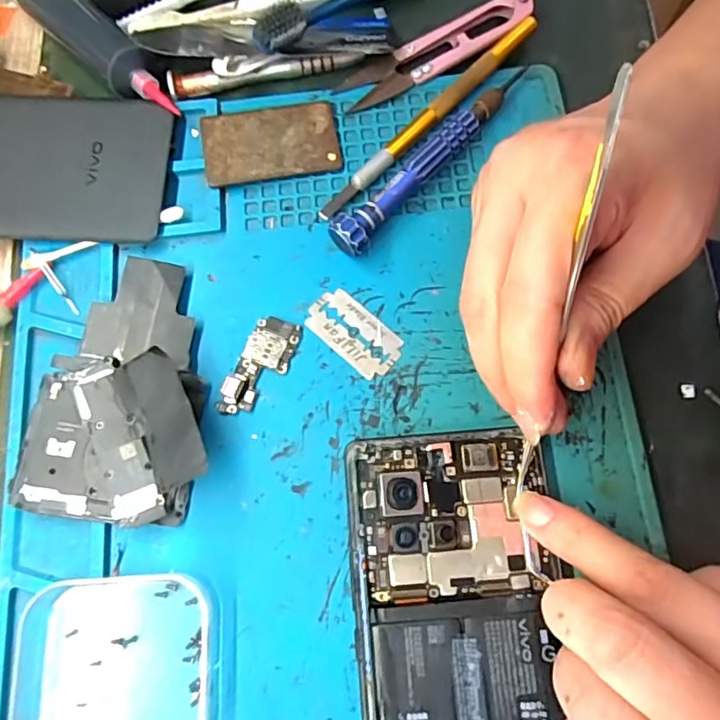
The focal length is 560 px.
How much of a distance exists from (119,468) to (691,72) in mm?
256

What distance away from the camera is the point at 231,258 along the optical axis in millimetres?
244

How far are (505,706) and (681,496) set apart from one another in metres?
0.100

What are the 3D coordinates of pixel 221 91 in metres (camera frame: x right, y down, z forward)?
(-0.066, -0.128, 0.265)

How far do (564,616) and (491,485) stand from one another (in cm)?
5.3

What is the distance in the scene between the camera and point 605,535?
0.603 ft

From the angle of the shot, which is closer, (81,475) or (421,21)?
(81,475)

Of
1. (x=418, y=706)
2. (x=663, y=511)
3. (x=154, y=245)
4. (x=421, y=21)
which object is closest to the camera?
(x=418, y=706)

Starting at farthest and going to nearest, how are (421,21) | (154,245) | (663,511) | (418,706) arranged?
(421,21)
(154,245)
(663,511)
(418,706)

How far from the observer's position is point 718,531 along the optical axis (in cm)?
20.5

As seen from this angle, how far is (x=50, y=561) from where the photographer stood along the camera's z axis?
21.0 centimetres

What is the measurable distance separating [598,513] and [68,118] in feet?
0.931

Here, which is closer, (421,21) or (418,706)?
(418,706)

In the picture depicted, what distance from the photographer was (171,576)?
0.683ft

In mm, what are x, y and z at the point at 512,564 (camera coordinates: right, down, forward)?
(55, 74, 200)

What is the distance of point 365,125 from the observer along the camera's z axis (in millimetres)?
259

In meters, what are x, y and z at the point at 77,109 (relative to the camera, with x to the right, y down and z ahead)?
(-0.131, -0.116, 0.258)

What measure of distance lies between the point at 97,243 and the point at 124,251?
0.011 m

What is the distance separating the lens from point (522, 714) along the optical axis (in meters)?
0.185

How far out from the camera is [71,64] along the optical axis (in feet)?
0.901

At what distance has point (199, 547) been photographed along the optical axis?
212 millimetres

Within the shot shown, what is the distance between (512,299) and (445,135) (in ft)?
0.346

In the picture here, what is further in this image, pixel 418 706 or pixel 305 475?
pixel 305 475
